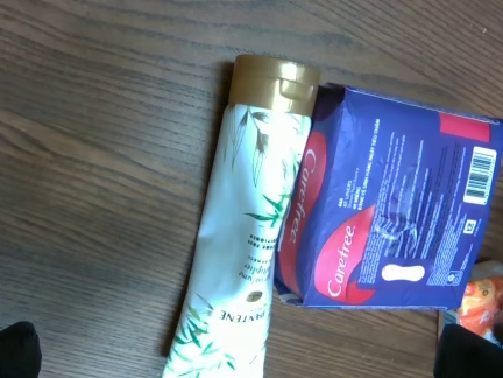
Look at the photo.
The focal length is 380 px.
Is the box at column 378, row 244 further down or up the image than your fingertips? Up.
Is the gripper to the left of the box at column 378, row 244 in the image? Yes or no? Yes.
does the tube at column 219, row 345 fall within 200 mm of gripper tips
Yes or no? Yes.
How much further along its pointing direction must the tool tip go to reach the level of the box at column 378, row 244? 110 mm.
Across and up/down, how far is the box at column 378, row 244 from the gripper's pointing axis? 82 mm right and 37 mm down.
